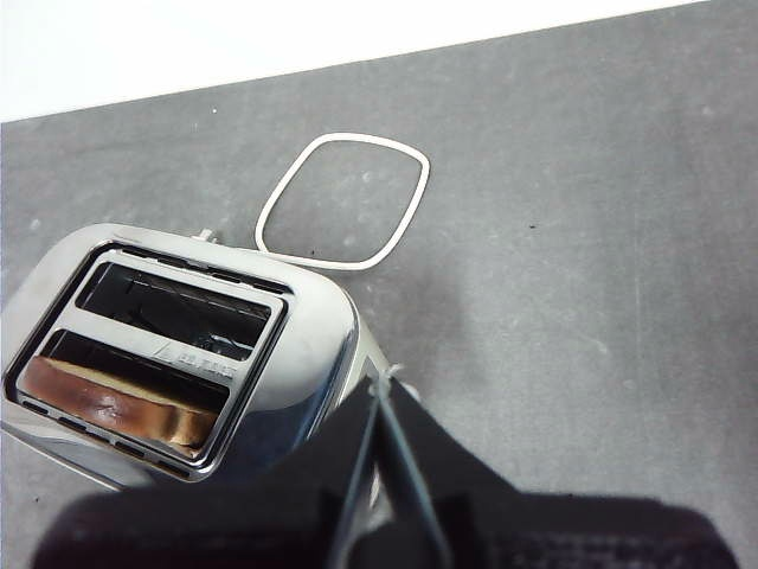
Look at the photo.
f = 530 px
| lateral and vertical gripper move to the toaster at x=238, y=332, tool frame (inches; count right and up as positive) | (-4.0, -3.6) |
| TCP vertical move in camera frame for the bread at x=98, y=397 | down |
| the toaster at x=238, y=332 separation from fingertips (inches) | 9.9 |
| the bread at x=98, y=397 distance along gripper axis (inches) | 4.8 |
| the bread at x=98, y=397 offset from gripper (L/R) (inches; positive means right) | -5.9 |
